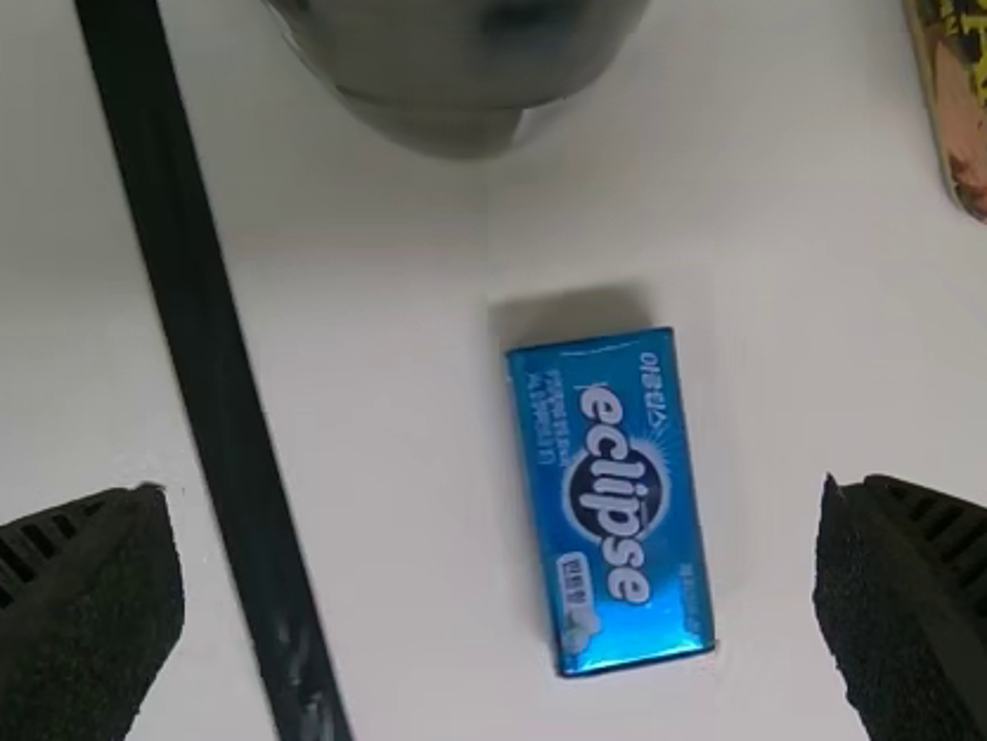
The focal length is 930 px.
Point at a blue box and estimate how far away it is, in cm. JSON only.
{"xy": [597, 401], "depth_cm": 20.7}
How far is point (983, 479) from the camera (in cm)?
24.7
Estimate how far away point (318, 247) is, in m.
0.223
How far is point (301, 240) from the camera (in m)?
0.223
